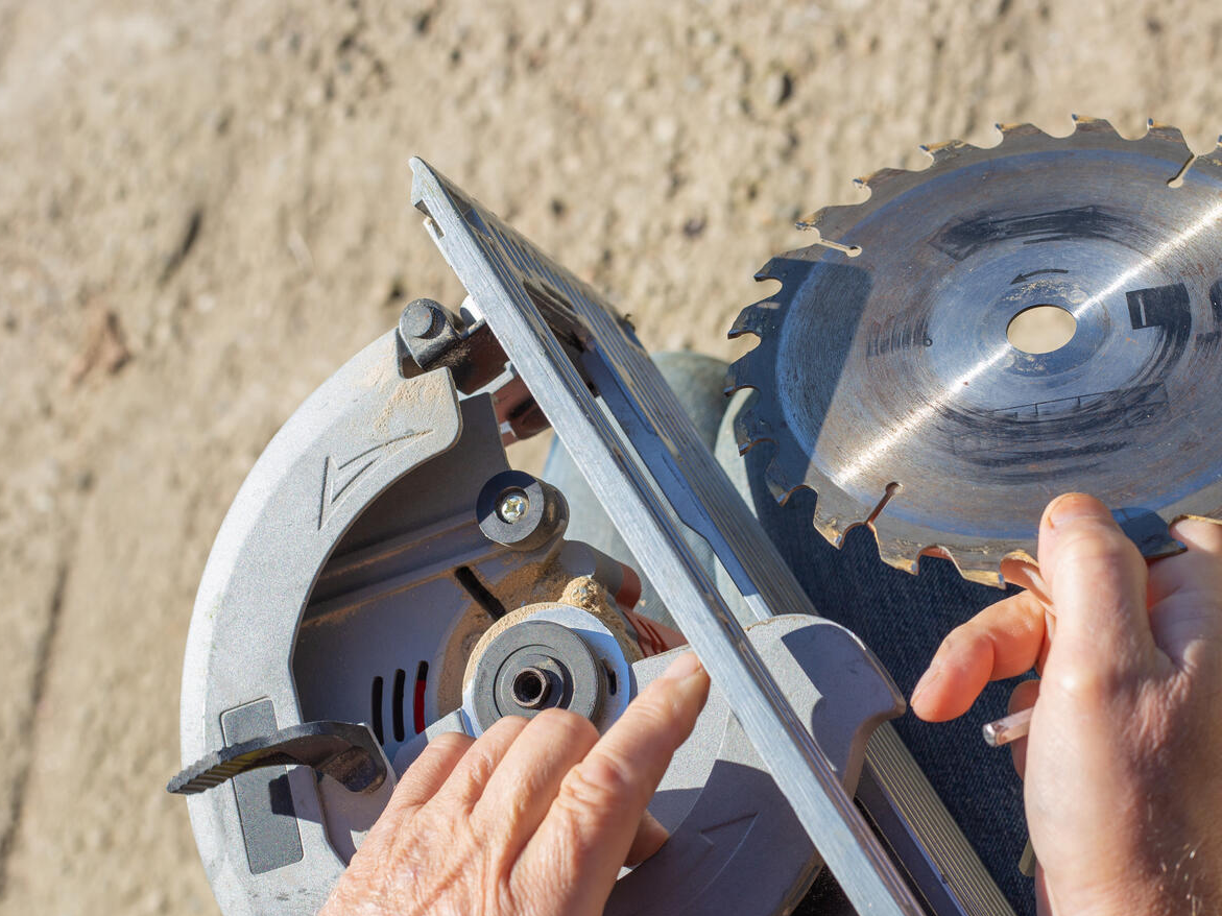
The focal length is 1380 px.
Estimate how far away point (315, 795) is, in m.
0.418
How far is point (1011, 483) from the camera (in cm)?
42.9
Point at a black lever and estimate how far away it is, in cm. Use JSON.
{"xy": [294, 750], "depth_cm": 39.4}
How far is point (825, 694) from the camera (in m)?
0.390
